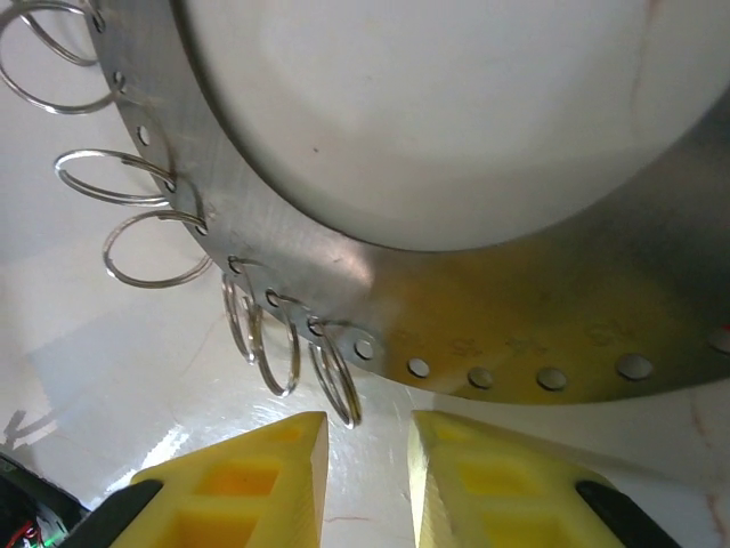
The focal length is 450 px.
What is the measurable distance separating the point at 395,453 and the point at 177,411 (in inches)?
3.32

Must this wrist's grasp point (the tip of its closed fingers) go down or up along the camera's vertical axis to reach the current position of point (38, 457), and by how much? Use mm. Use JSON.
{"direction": "down", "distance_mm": 83}

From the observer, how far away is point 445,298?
75 mm

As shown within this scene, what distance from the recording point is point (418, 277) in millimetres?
76

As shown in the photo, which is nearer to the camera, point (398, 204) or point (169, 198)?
point (398, 204)

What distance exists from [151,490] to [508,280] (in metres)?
0.06

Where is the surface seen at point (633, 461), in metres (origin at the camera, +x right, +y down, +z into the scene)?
(0.043, 0.030, 0.070)

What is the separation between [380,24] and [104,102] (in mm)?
74

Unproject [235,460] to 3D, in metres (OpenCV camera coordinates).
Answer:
(-0.020, 0.030, 0.071)

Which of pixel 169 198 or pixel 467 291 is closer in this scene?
pixel 467 291

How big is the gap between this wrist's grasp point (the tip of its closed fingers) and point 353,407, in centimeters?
0.8

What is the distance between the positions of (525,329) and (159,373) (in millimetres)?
120

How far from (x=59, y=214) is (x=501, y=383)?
136 millimetres

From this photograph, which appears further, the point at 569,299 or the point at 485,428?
the point at 485,428

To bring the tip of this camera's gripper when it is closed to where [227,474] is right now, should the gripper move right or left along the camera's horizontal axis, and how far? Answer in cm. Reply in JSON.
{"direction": "left", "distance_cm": 2.3}

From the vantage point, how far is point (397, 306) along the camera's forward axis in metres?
0.08

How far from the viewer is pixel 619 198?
5.6cm

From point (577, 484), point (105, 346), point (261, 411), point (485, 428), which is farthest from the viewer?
point (105, 346)

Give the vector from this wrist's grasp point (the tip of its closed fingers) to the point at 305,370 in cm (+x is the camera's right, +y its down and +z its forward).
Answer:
(-1.5, -1.1, 1.1)

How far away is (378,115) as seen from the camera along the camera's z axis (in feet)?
0.23

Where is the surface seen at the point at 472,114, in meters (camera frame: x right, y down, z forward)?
(0.015, -0.022, 0.062)

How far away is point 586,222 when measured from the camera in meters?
0.06

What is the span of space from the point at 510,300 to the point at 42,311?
0.18 metres

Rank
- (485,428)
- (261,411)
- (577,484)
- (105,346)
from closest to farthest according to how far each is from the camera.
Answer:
(577,484)
(485,428)
(261,411)
(105,346)

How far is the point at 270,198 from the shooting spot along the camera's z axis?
8.8 centimetres

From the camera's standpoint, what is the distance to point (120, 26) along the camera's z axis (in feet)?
0.29

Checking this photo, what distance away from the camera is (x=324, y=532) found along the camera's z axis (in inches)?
5.14
